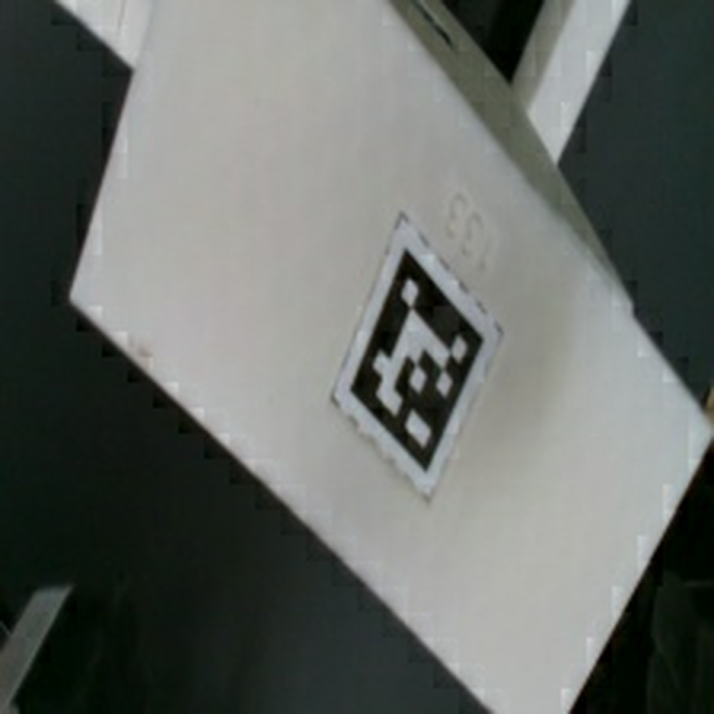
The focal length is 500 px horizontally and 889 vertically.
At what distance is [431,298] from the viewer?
98 mm

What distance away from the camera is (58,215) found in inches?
10.77

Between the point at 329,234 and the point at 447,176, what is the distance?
0.90 inches

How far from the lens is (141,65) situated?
88 mm

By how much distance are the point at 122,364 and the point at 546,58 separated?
249 millimetres

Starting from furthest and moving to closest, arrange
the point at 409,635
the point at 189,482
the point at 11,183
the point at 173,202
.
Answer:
the point at 409,635, the point at 189,482, the point at 11,183, the point at 173,202

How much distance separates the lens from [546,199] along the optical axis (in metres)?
0.10

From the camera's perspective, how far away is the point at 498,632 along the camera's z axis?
0.11m

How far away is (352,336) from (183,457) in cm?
25.0

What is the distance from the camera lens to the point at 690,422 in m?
0.11

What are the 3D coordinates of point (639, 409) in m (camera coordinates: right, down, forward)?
(0.058, 0.007, 0.106)

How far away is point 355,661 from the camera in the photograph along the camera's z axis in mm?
371

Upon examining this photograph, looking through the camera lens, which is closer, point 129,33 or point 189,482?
point 129,33

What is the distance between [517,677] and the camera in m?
0.12

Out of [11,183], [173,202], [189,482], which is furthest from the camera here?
[189,482]

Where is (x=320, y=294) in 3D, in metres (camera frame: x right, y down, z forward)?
(-0.008, -0.006, 0.097)

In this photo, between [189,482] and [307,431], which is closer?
[307,431]

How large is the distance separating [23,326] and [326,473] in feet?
0.88

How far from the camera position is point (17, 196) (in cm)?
27.1

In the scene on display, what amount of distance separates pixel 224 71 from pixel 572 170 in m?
0.23

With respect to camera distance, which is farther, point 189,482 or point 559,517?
point 189,482

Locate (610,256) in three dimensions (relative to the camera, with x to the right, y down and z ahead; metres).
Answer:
(0.138, -0.030, 0.282)
